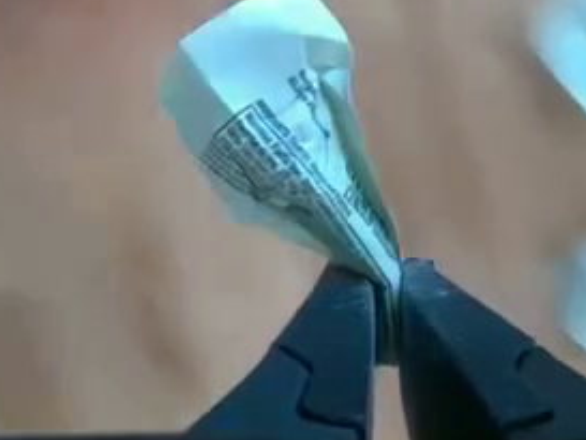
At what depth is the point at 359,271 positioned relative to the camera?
100mm

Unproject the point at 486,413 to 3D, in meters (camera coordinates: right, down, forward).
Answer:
(0.017, 0.017, 0.063)

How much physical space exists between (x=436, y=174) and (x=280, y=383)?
0.12m

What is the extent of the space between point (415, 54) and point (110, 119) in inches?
3.66

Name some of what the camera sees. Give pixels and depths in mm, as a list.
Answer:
- sachet (282,132): 111 mm

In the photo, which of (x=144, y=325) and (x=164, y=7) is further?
(x=144, y=325)

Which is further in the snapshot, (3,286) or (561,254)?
(3,286)

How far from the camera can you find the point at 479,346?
0.07 meters

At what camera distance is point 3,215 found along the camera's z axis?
0.749 feet

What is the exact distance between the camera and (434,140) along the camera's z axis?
0.18 metres

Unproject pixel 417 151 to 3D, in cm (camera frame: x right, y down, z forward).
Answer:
(3.3, -1.9, 18.4)

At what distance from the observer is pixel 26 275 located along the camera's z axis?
0.23 metres

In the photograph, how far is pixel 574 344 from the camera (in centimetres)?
18.1

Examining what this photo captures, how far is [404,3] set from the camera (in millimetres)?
178

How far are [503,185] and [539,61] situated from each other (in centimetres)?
3.3

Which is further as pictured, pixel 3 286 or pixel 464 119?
pixel 3 286

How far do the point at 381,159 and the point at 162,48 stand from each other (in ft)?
0.24

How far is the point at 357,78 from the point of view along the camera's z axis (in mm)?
186
